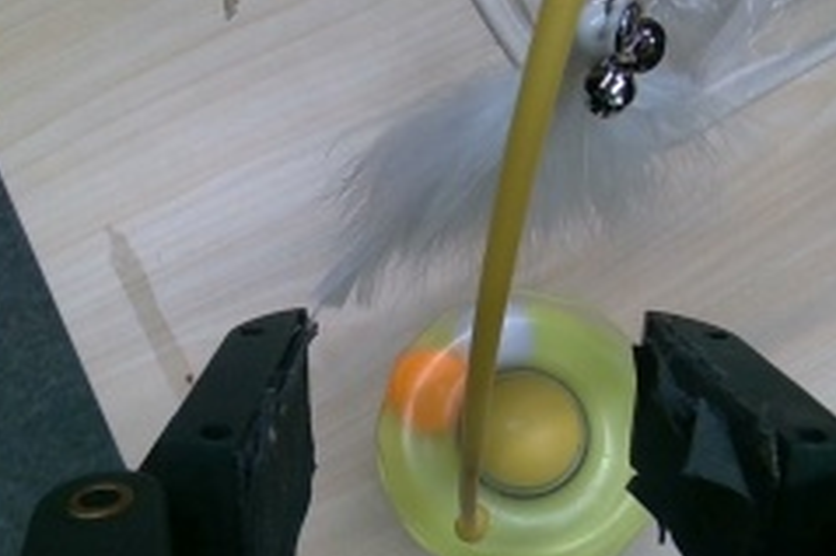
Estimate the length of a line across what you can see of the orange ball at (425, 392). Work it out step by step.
True span: about 2.3 cm
Endpoints: (420, 427), (431, 351)
Apparent span = sqrt((431 - 420)^2 + (427 - 351)^2) = 77 px
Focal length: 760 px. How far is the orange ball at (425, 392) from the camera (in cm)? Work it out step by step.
Distance = focal length * true span / apparent span = 760 * 2.3 / 77 = 22.7 cm
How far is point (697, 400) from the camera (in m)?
0.089
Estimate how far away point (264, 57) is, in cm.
29.8
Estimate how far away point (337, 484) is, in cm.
27.3
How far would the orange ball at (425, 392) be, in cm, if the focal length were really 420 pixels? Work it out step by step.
Distance = focal length * true span / apparent span = 420 * 2.3 / 77 = 12.5 cm
